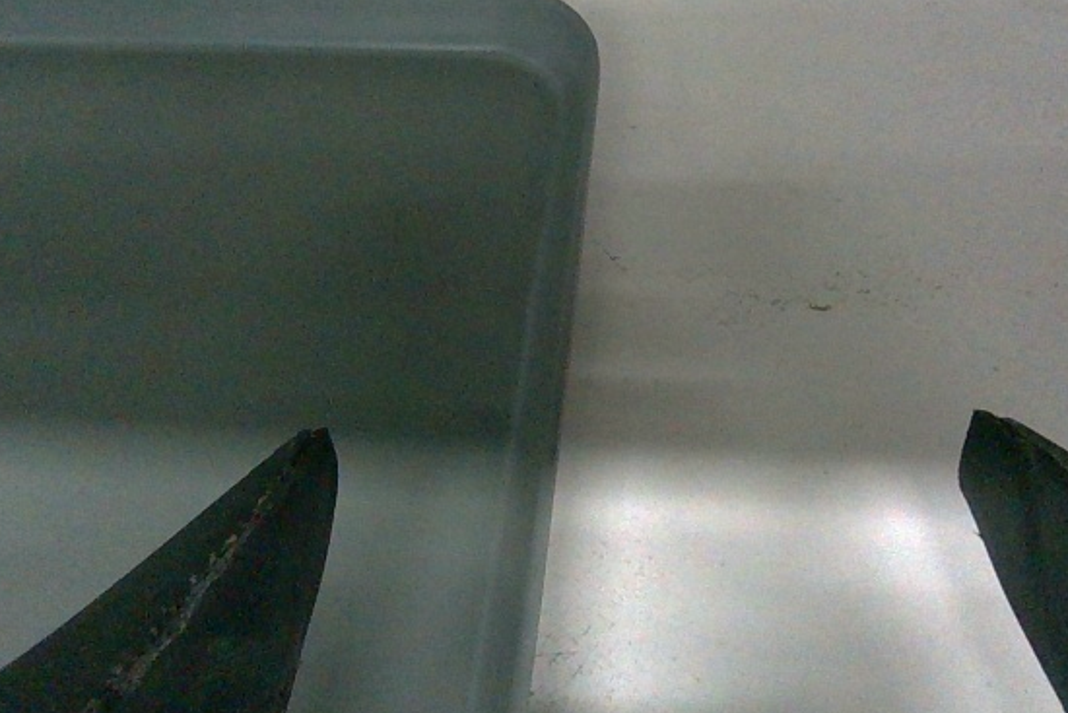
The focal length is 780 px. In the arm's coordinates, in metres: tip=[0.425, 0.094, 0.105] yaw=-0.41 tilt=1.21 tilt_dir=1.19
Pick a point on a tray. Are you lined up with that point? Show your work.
Tray: pixel (329, 135)
Going straight down, the gripper lands at: (642, 548)
Error right in the picture ~ -0.069 m
Error up in the picture ~ 0.094 m
Picture right, in the arm's axes = (cos(yaw), sin(yaw)) = (cos(-0.41), sin(-0.41)) = (0.917, -0.399)
Picture up, in the arm's axes = (-sin(yaw), cos(yaw)) = (0.399, 0.917)
Move = error right * picture right + error up * picture up = -0.069 * (0.917, -0.399) + 0.094 * (0.399, 0.917) = (-0.026, 0.114) m
Goal = tip + move = (0.425, 0.094) + (-0.026, 0.114) = (0.399, 0.208) m
Length of the move = sqrt((-0.026)**2 + 0.114**2) = 0.117 m
Lined up (within 0.02 m)? 0.117 >= 0.02, so no
